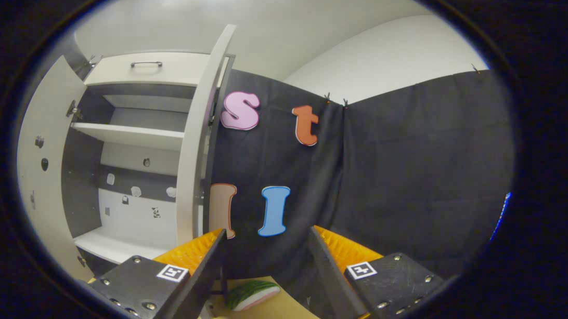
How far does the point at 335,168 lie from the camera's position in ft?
3.15

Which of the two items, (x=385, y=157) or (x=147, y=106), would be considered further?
(x=385, y=157)

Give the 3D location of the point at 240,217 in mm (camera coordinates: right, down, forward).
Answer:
(-207, 319, 740)

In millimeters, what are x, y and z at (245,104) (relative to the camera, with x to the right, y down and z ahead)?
(-197, -330, 810)

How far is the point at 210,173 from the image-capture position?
35.6 centimetres

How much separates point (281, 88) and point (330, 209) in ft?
2.86

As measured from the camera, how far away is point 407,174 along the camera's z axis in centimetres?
62.3

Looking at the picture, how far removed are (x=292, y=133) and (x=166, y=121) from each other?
630mm

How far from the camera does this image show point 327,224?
0.92 meters

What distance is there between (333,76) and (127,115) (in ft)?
5.12

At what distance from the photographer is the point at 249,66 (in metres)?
1.83

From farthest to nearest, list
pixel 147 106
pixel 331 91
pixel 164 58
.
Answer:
pixel 331 91
pixel 147 106
pixel 164 58

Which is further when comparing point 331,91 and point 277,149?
point 331,91

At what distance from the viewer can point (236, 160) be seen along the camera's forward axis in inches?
29.92

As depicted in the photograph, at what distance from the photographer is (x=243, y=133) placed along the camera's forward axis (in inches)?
31.24

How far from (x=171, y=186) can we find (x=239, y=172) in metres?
0.32

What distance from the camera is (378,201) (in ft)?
2.38

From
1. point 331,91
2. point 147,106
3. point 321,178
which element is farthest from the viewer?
point 331,91

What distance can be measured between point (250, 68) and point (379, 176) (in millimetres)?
2053

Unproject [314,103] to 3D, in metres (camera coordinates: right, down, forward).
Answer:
(0.204, -0.407, 1.000)

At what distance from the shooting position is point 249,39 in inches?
51.91

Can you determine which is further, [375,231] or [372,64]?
[372,64]

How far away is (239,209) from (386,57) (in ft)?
4.88
